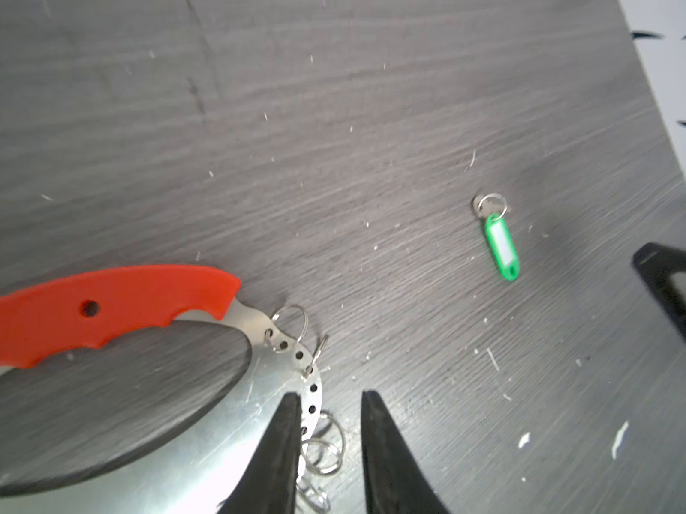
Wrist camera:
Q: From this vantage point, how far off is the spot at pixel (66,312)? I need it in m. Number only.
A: 0.11
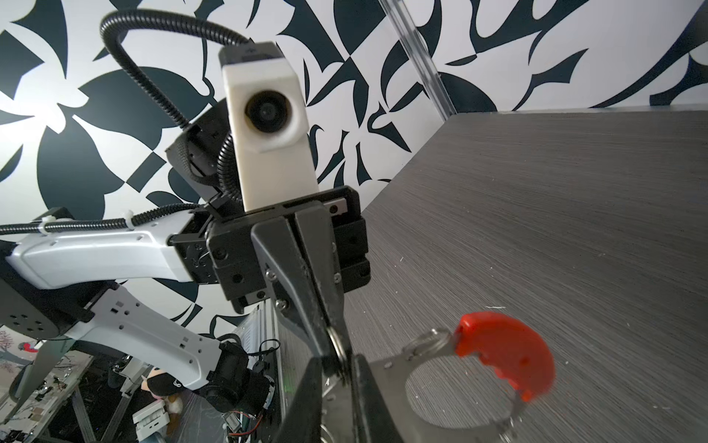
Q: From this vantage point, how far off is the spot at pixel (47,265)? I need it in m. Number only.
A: 0.27
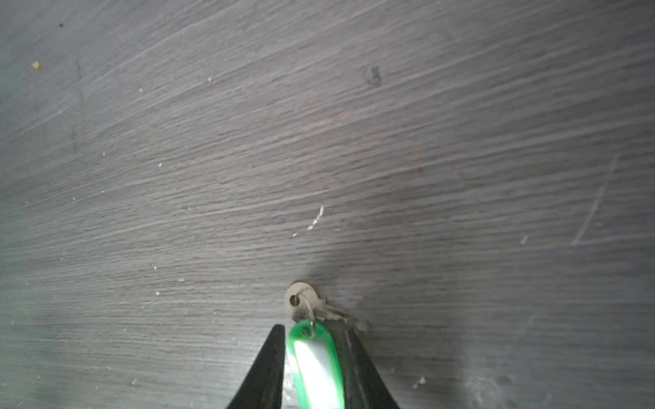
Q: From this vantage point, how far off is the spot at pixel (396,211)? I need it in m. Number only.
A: 0.09
